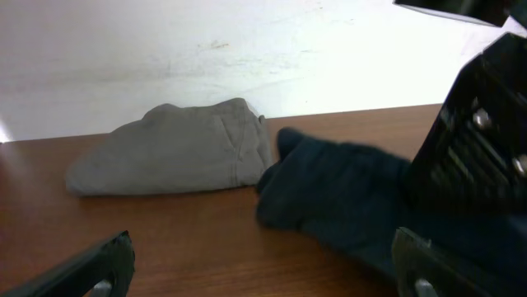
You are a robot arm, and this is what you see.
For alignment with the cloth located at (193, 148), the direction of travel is left.
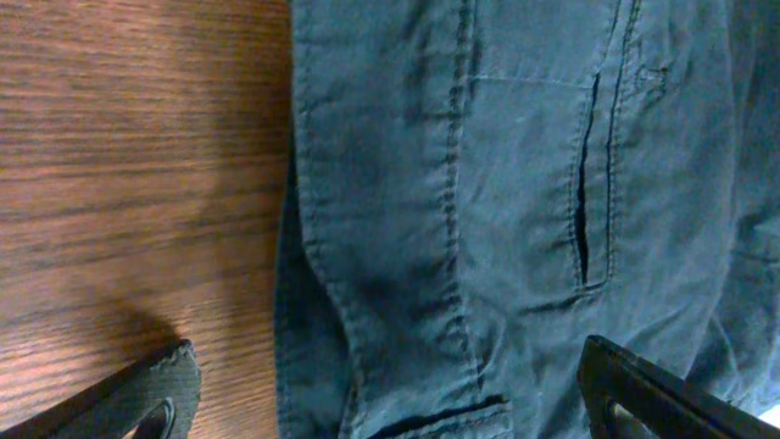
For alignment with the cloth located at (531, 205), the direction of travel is right.
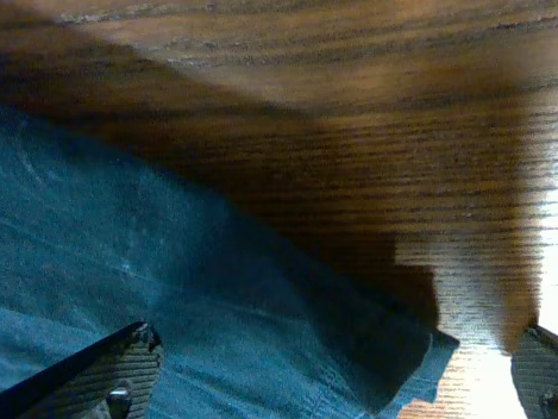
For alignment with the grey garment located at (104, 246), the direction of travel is left.
